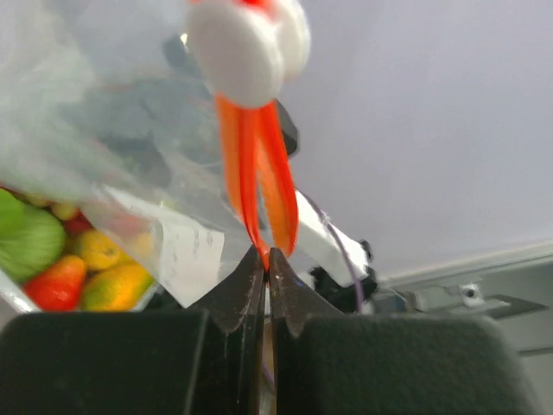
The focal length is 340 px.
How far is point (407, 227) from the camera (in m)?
0.815
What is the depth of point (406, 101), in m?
0.675
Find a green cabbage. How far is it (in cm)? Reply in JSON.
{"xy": [33, 246], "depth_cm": 39.7}
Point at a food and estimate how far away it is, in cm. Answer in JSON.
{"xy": [54, 289], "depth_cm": 39.9}
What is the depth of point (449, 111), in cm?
67.1
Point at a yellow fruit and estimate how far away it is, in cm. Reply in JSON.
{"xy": [98, 251], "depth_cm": 45.2}
